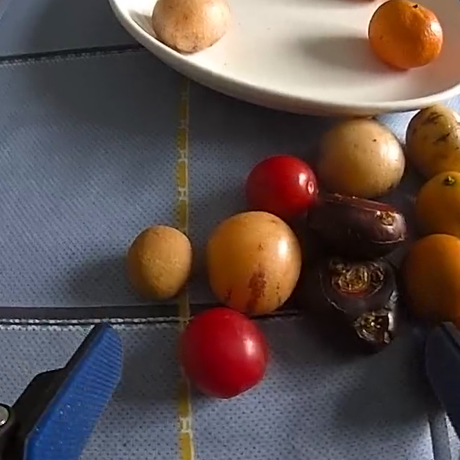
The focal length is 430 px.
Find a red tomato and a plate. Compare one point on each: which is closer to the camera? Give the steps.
Red tomato: at (223, 348), depth ≈ 13.9 cm
Plate: at (296, 52), depth ≈ 24.6 cm
Compare the depths: 13.9 < 24.6
Closer: red tomato
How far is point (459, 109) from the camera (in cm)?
26.2
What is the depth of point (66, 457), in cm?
7.4
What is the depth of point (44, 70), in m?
0.220
